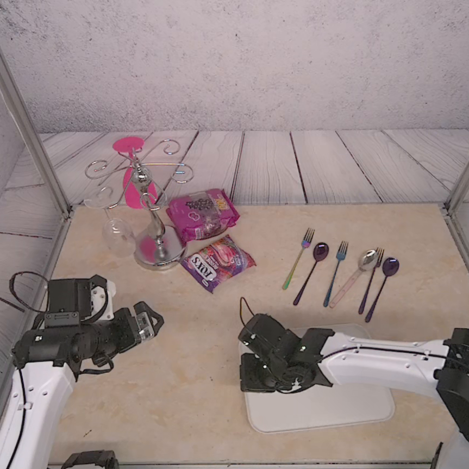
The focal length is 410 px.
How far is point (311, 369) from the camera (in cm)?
61.6
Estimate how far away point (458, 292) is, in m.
1.045
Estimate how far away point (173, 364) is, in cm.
91.6
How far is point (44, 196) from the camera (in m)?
1.198
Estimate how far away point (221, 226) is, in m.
1.126
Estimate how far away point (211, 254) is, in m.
1.083
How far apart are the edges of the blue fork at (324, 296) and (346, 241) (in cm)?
18.0
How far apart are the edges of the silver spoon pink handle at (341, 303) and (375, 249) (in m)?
0.181
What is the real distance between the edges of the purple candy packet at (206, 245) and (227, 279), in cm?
11.3
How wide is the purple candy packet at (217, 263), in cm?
14.3
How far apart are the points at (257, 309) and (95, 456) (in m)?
0.477
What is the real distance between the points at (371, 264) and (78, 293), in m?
0.747
